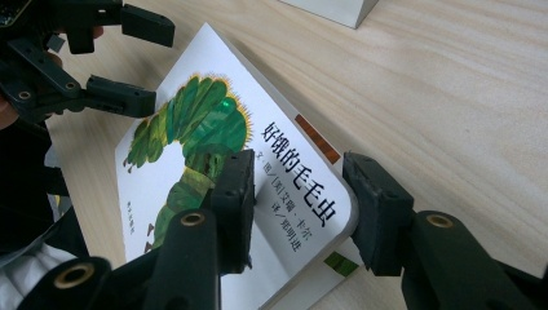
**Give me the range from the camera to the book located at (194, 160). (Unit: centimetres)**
15.5 cm

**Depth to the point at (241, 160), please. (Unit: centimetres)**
9.2 cm

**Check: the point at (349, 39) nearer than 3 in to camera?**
No

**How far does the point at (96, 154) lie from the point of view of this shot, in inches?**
10.7 in

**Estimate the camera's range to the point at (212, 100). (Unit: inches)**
6.4 in

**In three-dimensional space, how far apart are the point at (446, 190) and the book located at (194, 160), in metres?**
0.127 m

